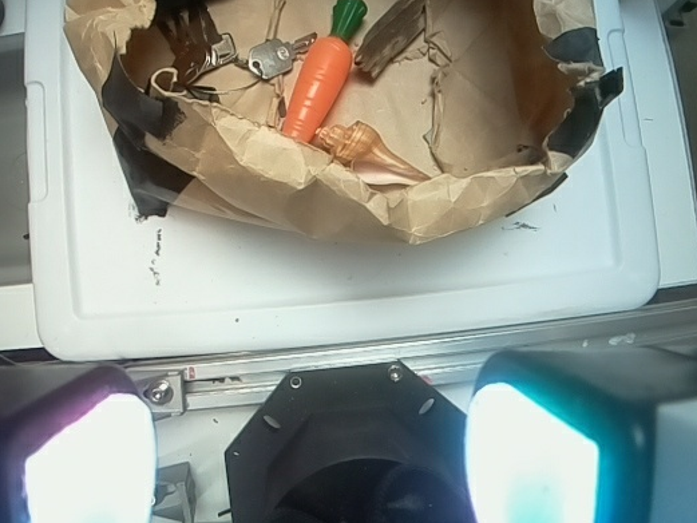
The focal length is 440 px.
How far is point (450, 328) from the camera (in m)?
0.28
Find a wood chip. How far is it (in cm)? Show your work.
Position in the image: (395, 36)
Edges: (380, 20), (405, 45)
Size in pixels = sqrt((405 - 380)^2 + (45 - 20)^2) = 35 px
True size ≈ 2.3 cm
Depth = focal length * true size / size in pixels = 440 * 2.3 / 35 = 28.9 cm
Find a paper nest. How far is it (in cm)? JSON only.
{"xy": [290, 170], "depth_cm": 18.1}
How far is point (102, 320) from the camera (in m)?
0.28
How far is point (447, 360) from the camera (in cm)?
27.5
